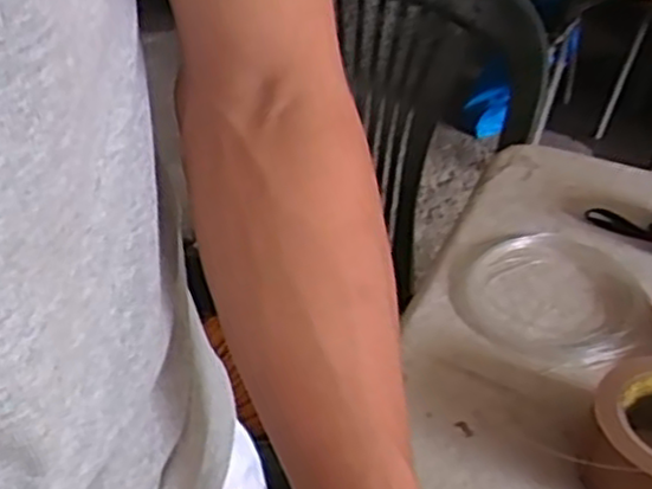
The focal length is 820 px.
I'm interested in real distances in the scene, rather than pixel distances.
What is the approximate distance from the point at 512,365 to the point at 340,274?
0.310 meters

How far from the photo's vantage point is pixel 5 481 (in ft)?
0.826

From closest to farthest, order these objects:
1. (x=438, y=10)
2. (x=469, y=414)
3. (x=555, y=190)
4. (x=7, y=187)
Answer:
(x=7, y=187), (x=469, y=414), (x=555, y=190), (x=438, y=10)

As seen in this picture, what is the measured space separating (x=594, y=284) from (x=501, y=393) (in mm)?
177

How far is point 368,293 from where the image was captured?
31.5 centimetres

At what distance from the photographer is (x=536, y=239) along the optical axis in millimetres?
710

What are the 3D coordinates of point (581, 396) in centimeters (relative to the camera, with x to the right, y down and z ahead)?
(17.5, 10.4, 55.2)

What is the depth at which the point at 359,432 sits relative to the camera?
30.6 cm

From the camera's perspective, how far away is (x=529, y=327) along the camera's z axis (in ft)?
2.050

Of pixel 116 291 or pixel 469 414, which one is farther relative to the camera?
pixel 469 414

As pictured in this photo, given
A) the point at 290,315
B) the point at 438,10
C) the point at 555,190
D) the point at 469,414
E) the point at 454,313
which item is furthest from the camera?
the point at 438,10

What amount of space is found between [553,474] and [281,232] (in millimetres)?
283

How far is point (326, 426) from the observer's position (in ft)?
1.003

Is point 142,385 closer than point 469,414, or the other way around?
point 142,385

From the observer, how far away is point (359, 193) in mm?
326

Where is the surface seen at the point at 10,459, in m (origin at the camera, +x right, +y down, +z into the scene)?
(-0.097, 0.066, 0.248)

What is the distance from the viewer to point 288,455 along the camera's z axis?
31.7 centimetres

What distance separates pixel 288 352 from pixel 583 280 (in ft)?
1.448

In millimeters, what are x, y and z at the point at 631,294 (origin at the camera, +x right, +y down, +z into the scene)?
(251, 41, 670)

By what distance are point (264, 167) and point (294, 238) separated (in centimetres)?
2.9

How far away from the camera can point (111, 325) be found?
31.1 centimetres

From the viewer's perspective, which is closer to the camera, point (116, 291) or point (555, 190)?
point (116, 291)
